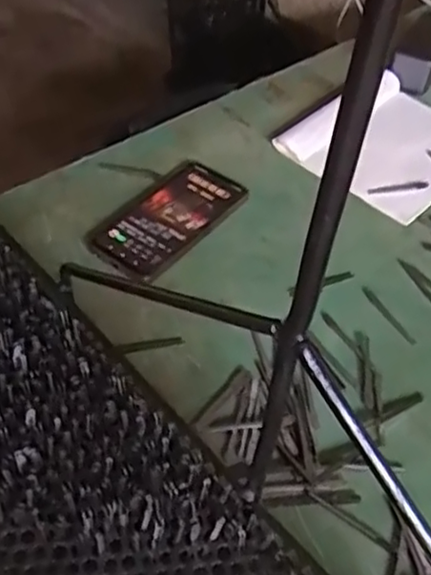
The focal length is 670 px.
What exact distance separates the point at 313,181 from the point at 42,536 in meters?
0.422

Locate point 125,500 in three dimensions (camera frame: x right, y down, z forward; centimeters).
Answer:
(-5.1, 12.1, 38.5)

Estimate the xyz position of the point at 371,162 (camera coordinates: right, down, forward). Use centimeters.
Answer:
(16.4, -13.2, 70.3)

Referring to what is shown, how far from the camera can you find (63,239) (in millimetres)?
633

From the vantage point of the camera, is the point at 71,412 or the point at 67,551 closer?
the point at 67,551

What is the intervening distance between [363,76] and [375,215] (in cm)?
48.9

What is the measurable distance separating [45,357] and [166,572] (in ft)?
0.499

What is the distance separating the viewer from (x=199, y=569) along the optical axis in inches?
14.81

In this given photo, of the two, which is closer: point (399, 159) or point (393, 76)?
point (399, 159)

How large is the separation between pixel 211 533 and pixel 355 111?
27.4 cm

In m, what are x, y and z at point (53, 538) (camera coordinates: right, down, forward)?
(-0.090, 0.140, 0.378)

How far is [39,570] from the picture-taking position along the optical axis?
36.6 cm

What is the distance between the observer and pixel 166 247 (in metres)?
0.621

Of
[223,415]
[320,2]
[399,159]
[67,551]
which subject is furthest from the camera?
[320,2]

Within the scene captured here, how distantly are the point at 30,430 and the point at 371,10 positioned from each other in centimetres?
32.2

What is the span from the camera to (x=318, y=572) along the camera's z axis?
37.7 cm

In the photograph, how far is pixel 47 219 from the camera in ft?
2.098

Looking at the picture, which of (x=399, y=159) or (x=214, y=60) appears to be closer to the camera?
(x=399, y=159)

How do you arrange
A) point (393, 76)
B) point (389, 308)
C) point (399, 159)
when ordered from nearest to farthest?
point (389, 308)
point (399, 159)
point (393, 76)

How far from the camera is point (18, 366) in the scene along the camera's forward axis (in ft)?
1.429

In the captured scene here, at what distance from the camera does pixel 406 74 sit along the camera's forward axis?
2.634 feet

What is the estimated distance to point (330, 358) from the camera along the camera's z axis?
54.4 centimetres

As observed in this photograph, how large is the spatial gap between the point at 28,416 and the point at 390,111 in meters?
0.563
